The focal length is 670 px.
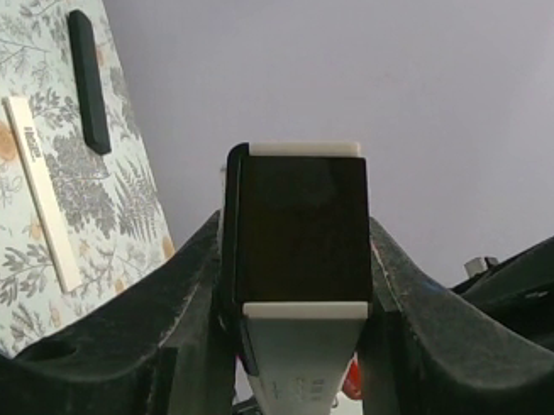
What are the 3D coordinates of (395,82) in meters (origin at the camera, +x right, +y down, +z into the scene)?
(0.147, -0.155, 0.810)

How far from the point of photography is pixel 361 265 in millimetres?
100

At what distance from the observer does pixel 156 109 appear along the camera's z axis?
0.848 metres

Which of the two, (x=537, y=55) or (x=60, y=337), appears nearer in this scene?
(x=60, y=337)

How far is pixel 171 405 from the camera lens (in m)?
0.069

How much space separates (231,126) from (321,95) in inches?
4.70

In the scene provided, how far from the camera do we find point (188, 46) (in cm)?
84.0

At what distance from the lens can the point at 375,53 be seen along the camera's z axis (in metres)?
0.812

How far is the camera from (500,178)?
0.799 metres

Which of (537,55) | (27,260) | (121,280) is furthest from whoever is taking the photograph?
(537,55)

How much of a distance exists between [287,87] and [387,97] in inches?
4.94

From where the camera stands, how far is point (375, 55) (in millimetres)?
812

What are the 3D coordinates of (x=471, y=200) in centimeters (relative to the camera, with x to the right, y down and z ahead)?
(23.8, -0.9, 80.4)

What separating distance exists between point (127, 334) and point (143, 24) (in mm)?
818

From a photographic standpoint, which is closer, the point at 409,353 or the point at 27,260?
the point at 409,353

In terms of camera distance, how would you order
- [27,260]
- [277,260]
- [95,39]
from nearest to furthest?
[277,260] < [27,260] < [95,39]

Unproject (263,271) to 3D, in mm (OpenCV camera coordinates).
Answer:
(-2, 9, 100)

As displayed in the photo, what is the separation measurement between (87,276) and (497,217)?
0.493 m

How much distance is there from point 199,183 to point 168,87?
5.10 inches

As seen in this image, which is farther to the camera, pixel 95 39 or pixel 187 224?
pixel 187 224

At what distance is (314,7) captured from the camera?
0.818 m

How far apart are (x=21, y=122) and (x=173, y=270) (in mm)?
436

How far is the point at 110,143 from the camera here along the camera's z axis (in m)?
0.693
